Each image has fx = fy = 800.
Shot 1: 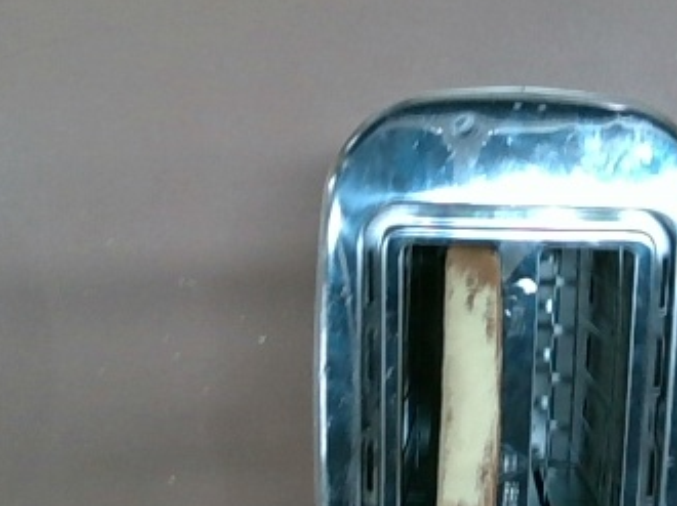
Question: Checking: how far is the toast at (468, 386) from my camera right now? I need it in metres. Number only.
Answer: 0.297

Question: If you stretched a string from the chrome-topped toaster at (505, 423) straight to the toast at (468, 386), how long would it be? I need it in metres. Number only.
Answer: 0.024

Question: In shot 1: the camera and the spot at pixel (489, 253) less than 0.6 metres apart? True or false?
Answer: True

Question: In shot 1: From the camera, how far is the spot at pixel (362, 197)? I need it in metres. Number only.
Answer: 0.301

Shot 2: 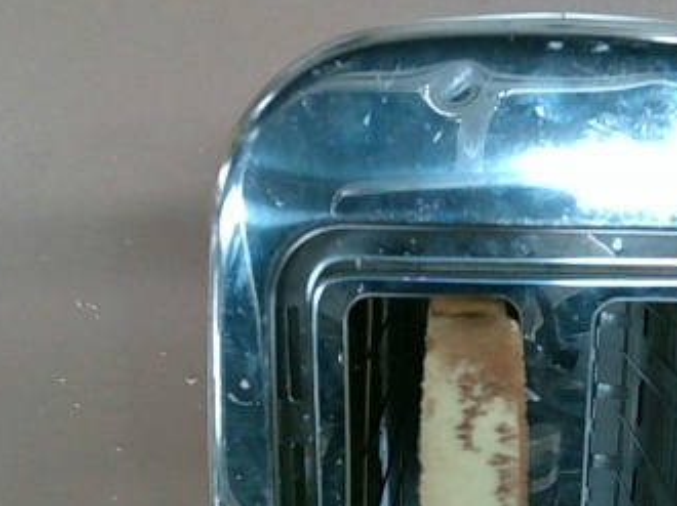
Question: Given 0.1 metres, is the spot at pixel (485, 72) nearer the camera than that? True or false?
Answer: False

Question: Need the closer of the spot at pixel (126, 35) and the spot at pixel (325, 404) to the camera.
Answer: spot at pixel (325, 404)

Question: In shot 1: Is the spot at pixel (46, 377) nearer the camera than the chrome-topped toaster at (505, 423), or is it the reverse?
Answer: chrome-topped toaster at (505, 423)

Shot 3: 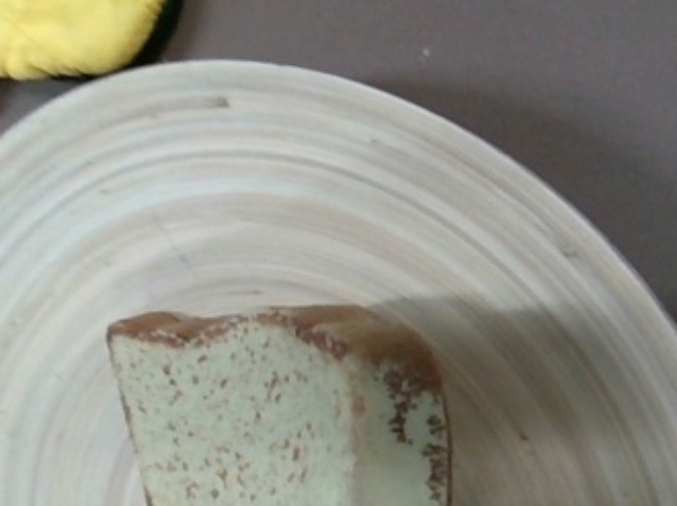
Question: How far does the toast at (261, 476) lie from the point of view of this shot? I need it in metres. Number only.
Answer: 0.170

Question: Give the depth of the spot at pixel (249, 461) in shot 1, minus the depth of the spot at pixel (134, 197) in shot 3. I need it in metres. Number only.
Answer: 0.258

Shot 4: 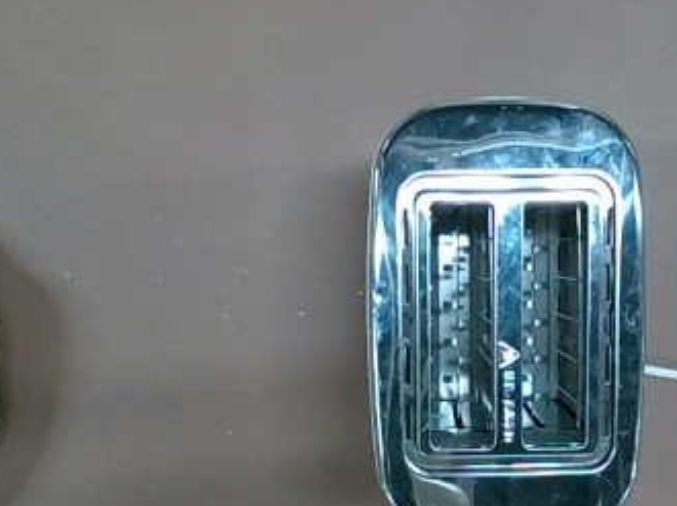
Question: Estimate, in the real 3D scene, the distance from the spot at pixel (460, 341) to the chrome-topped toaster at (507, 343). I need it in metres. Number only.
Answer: 0.103

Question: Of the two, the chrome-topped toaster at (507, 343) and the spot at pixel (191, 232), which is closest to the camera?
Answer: chrome-topped toaster at (507, 343)

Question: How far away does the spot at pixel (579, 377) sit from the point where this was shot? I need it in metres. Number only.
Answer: 0.454

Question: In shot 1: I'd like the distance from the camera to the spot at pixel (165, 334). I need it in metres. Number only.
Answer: 0.506

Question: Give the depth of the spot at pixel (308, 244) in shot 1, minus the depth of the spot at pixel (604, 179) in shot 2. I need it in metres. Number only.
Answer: 0.335

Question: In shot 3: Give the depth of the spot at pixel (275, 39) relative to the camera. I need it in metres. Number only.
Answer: 0.264

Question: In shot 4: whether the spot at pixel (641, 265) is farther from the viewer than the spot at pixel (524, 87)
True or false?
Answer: False

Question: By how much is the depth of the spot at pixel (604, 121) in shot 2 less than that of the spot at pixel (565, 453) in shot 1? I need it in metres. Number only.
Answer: 0.245

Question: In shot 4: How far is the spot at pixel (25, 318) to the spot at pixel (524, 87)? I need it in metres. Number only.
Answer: 0.425

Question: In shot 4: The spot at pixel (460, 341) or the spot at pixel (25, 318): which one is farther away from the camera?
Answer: spot at pixel (25, 318)

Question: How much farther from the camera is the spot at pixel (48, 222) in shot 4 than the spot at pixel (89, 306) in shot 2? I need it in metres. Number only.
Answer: 0.278

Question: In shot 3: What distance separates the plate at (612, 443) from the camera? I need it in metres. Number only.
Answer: 0.193

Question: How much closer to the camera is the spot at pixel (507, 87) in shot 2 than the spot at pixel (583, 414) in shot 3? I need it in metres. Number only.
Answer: 0.039

